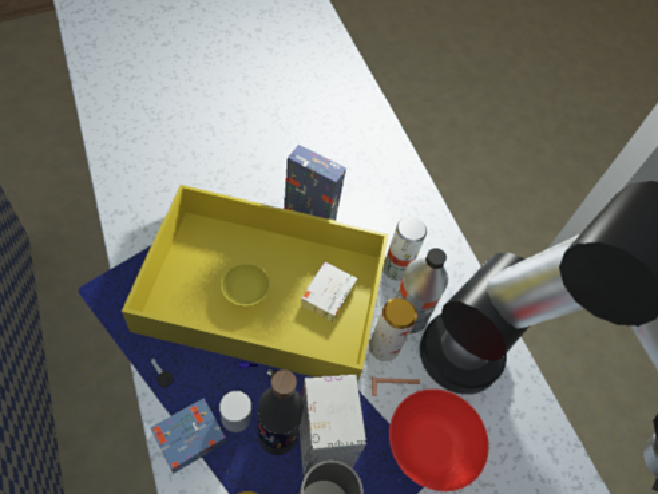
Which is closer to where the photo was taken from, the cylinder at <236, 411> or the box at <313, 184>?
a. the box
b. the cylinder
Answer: b.
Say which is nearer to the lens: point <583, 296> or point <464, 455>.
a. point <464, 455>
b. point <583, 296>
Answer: b.
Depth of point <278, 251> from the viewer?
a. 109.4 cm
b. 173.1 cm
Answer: a.
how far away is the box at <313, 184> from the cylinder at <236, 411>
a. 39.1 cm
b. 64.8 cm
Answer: a.
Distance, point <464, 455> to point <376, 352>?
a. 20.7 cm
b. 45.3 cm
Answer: a.
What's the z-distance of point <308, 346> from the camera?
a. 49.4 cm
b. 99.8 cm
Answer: b.
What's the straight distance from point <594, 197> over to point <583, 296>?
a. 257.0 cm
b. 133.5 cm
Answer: b.
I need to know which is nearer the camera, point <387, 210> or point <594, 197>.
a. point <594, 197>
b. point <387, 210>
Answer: b.
